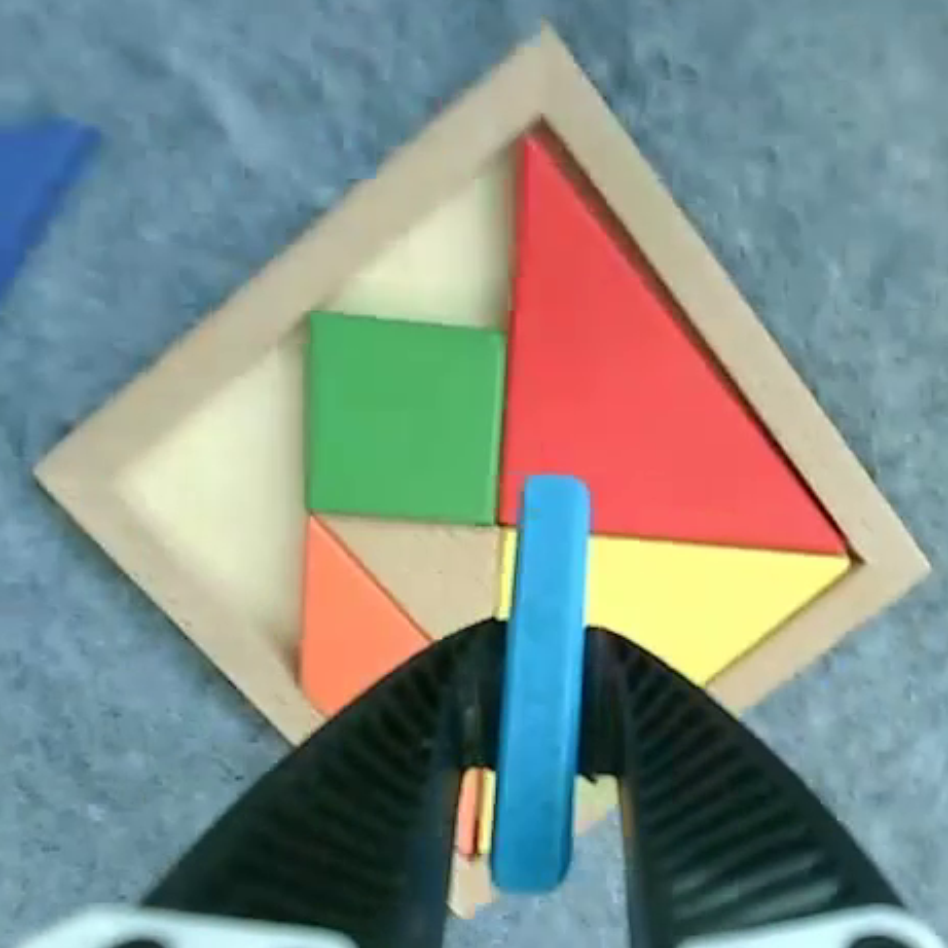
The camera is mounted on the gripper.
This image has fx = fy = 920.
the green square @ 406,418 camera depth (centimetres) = 16.6
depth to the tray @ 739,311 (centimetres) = 17.0
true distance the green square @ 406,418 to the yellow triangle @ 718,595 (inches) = 2.7
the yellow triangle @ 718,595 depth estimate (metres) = 0.179
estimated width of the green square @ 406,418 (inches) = 1.4
